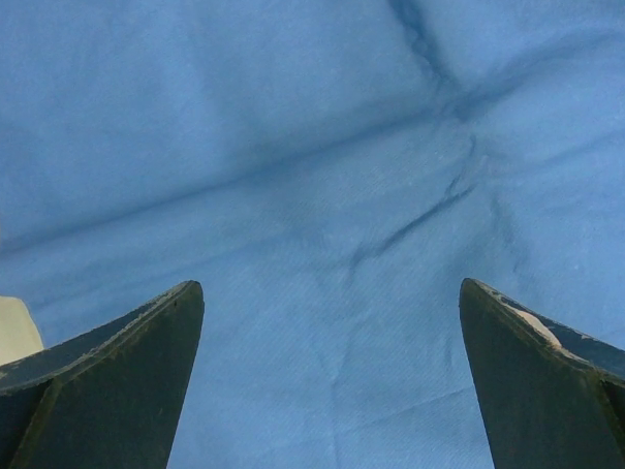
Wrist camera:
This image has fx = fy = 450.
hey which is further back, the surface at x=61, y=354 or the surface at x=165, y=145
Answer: surface at x=165, y=145
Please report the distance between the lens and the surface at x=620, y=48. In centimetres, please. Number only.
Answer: 23.9
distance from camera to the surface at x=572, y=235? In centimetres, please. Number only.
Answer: 26.0
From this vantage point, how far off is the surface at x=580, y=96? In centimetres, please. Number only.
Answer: 24.3
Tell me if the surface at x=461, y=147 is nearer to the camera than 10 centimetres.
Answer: No
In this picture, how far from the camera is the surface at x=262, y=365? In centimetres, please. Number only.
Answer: 28.2
